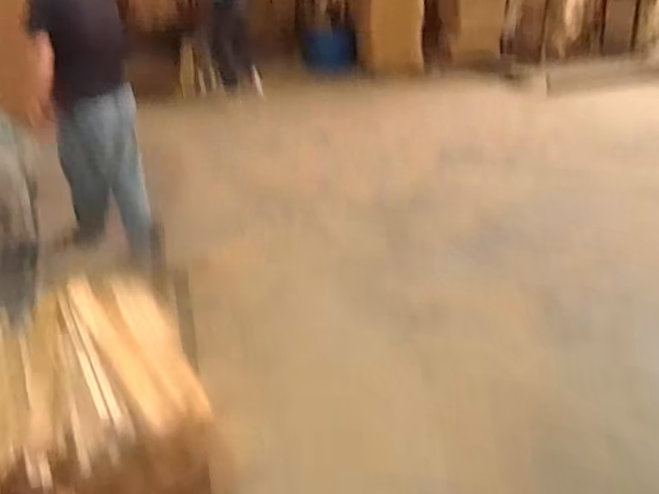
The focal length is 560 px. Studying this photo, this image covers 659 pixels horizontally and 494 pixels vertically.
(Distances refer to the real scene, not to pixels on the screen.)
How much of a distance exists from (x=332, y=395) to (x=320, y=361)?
20.5 cm

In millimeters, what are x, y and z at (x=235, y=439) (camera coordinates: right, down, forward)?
(-314, 606, 1911)

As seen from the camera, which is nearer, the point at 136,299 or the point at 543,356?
the point at 136,299

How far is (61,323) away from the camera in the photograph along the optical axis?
1458mm

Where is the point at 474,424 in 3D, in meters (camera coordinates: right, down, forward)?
(0.556, 0.672, 2.420)

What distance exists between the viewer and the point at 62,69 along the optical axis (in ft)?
7.160

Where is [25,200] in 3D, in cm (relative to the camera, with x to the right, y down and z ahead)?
(-95.3, -14.7, 167.1)

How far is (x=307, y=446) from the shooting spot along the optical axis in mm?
1932

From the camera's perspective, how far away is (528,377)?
8.753 feet

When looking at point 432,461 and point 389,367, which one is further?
point 389,367

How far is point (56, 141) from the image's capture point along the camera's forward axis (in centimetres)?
238.7

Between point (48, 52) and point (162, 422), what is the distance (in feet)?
5.396

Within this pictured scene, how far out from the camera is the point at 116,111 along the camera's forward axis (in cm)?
235.2

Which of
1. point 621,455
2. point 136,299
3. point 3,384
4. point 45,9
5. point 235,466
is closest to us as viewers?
point 3,384

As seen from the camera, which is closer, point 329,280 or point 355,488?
point 355,488

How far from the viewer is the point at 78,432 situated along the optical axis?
1.227 meters

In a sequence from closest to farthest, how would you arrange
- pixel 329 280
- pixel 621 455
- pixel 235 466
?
pixel 235 466
pixel 621 455
pixel 329 280

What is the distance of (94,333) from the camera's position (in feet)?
4.627

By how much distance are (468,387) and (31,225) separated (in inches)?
76.53

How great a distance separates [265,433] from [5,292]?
3.132 ft

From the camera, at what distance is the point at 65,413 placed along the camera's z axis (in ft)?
4.117

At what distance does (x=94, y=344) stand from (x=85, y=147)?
135.2 centimetres

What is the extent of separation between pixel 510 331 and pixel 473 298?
226mm
